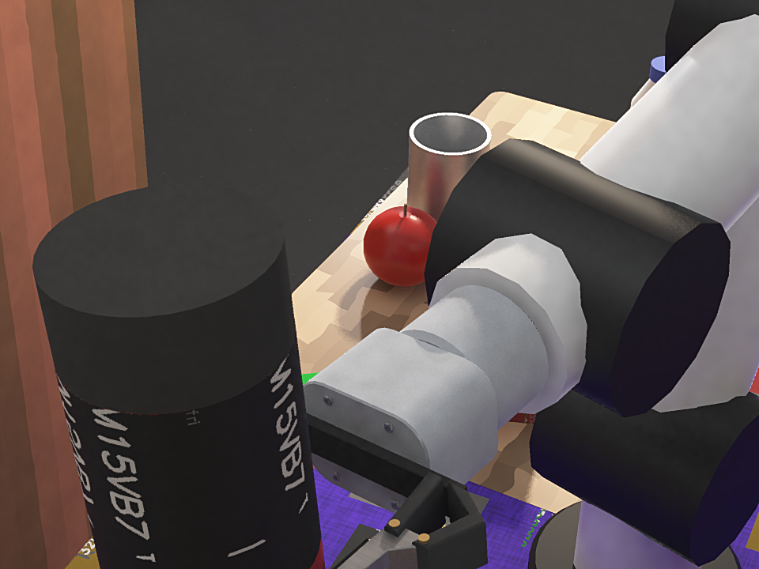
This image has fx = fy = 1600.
Question: So how far away from us is the surface at (705, 26) in this picture?
Answer: 0.86 metres

Question: How much distance separates the camera from the surface at (428, 175)?
Answer: 1.33 metres

Question: The surface at (44, 421) is how far from the camera?
Answer: 1.71 metres

Question: Say the depth of the surface at (708, 393).
Answer: 0.91 metres

Question: which is nearer, the surface at (28, 214) or the surface at (241, 186)
Answer: the surface at (28, 214)

Question: Please tell me the depth of the surface at (631, 525) as seen from the camera.
Answer: 0.95 metres

Question: Can you measure the surface at (428, 175) to the surface at (28, 214)?
Answer: 0.46 metres

Question: Roughly how far is the surface at (44, 421) from the surface at (708, 393) in the actual scene?
Answer: 0.97 metres

